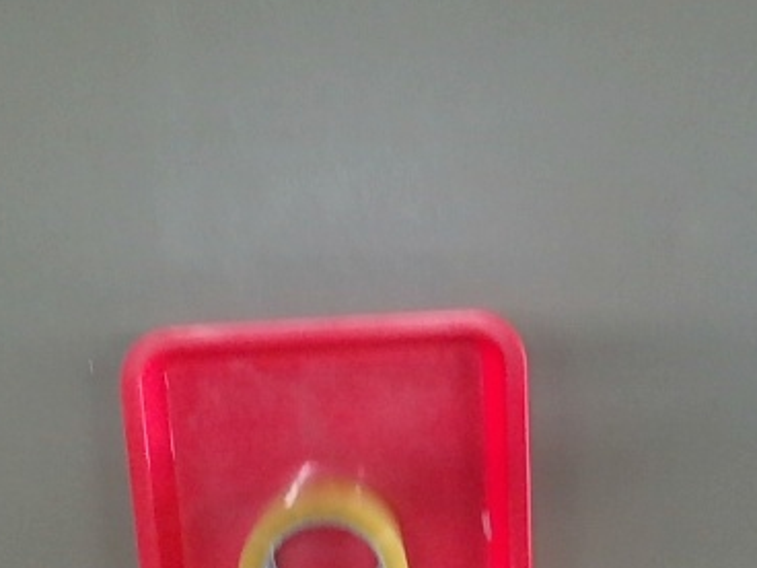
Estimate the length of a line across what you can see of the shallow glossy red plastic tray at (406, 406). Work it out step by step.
True size ~ 26.6 cm
Edge pixels: (141, 563), (529, 541)
Size in pixels = sqrt((529 - 141)**2 + (563 - 541)**2) = 389 px
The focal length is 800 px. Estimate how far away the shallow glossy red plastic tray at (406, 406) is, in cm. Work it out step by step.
Distance = focal length * true size / size in pixels = 800 * 26.6 / 389 = 54.7 cm
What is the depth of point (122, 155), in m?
0.528
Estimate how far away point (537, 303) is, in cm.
54.6
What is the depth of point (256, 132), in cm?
52.7
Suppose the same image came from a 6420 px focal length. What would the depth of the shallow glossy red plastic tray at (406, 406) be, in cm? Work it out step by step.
Distance = focal length * true size / size in pixels = 6420 * 26.6 / 389 = 439.0 cm
